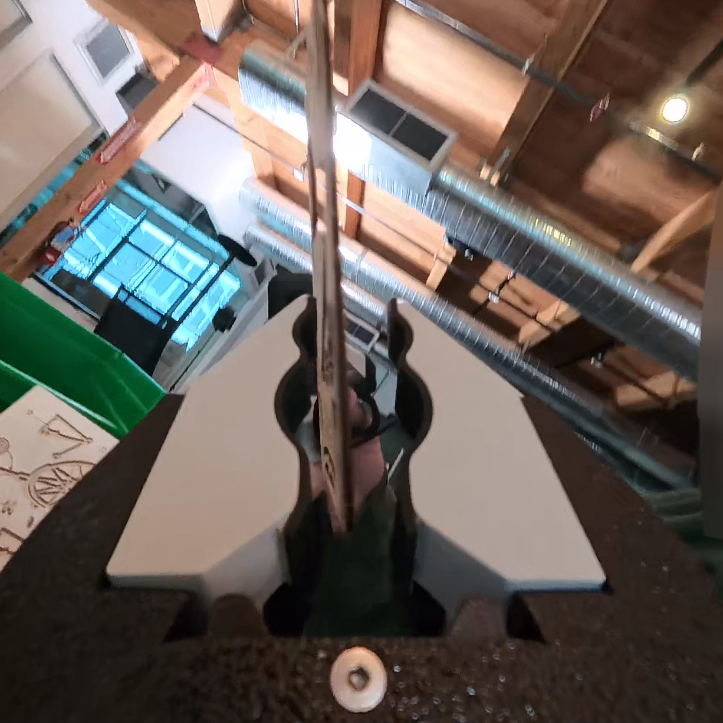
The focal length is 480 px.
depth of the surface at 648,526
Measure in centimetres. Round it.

Maybe 7 centimetres.

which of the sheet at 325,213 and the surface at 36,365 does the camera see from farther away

The surface at 36,365, by depth.

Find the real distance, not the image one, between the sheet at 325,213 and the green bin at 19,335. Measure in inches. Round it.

Best guess: 26 inches.

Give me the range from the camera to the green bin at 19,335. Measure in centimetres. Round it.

It's 62 centimetres away.

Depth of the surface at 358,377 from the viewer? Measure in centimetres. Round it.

Roughly 26 centimetres from the viewpoint.

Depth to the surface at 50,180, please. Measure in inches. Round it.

I'd say 188 inches.

